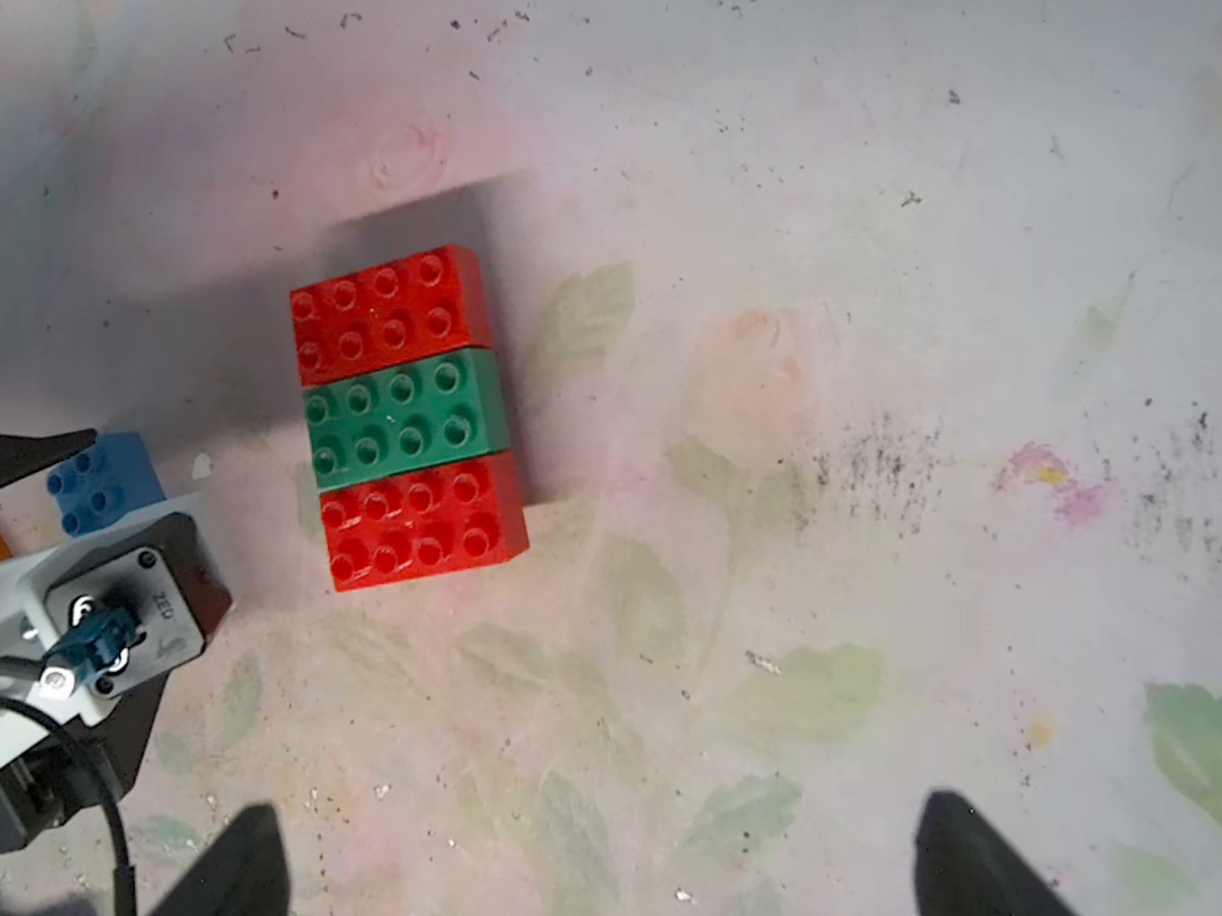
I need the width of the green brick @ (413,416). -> 32 mm
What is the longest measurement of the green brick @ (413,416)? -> 67 mm
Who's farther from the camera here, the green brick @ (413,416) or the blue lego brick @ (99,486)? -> The blue lego brick
